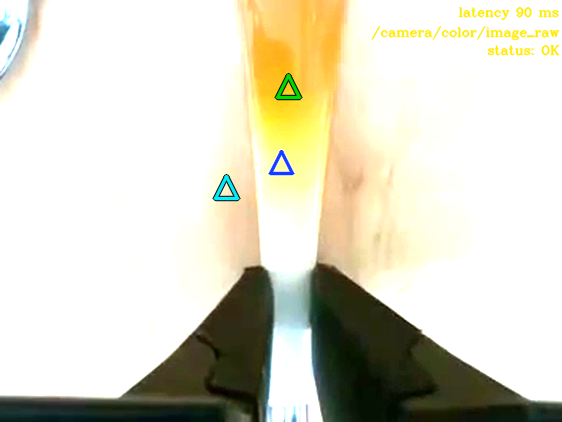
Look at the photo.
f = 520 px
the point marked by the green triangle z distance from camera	10.1 cm
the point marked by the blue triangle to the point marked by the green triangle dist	1.5 cm
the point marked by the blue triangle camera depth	10.4 cm
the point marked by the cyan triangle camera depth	11.0 cm
